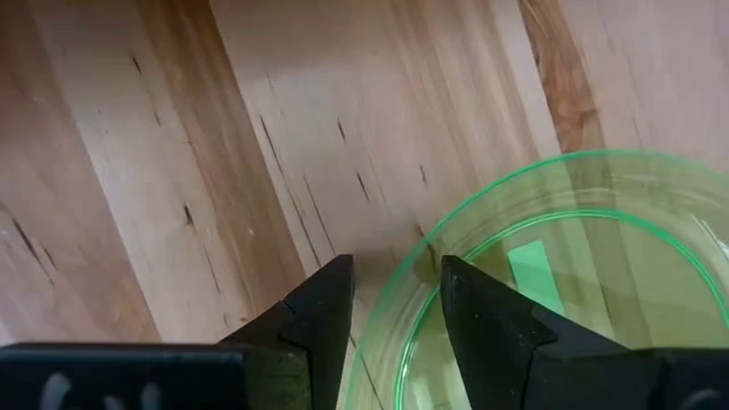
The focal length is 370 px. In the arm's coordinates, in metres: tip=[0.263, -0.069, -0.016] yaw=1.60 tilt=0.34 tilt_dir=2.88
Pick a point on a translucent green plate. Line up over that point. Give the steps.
Translucent green plate: pixel (596, 229)
Going straight down, the gripper lands at: (400, 271)
Offset right in the picture: about 0.061 m
Offset up in the picture: about 0.012 m
Picture right, in the arm's axes = (cos(yaw), sin(yaw)) = (cos(1.60), sin(1.60)) = (-0.029, 1.000)
Picture up, in the arm's axes = (-sin(yaw), cos(yaw)) = (-1.000, -0.029)
Move = offset right * picture right + offset up * picture up = 0.061 * (-0.029, 1.000) + 0.012 * (-1.000, -0.029) = (-0.014, 0.061) m
New position = tip + move = (0.263, -0.069) + (-0.014, 0.061) = (0.249, -0.008) m
Distance to move = sqrt((-0.014)^2 + 0.061^2) = 0.063 m
Lined up already (within 0.02 m)? 0.063 >= 0.02, so no
